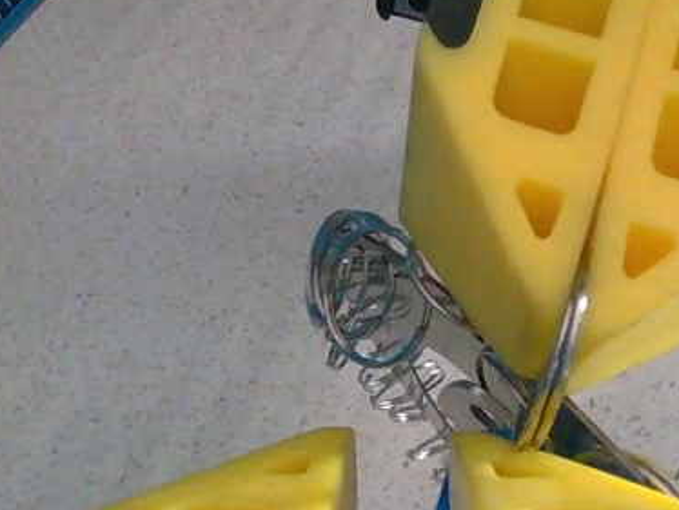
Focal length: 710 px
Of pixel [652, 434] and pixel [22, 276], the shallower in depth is pixel [652, 434].
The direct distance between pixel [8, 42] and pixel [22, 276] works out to 30.1 centimetres.
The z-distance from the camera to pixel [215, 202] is 53.6 centimetres.
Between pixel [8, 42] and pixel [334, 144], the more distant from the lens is pixel [8, 42].
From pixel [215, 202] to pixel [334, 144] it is 10.1 centimetres.
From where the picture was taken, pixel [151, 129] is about 59.4 centimetres away.
